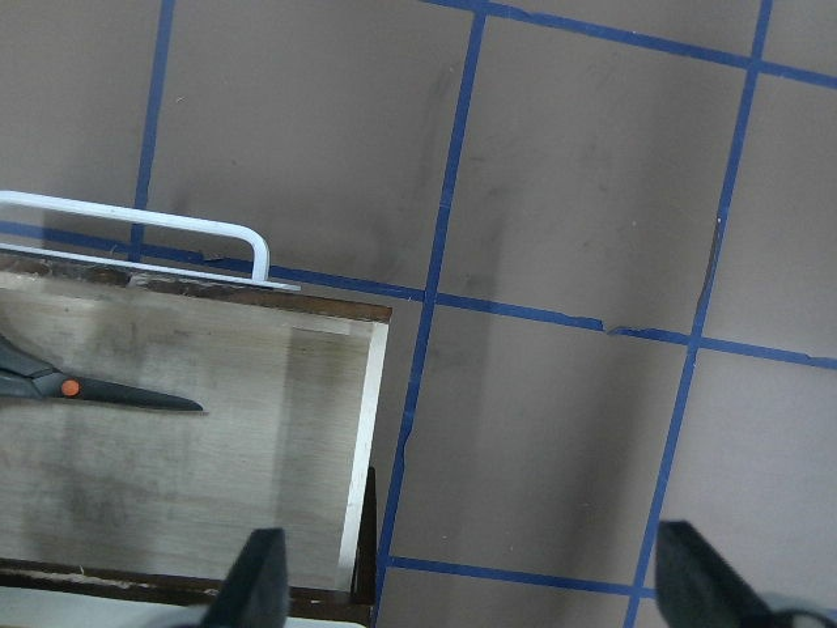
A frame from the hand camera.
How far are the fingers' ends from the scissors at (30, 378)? 339 mm
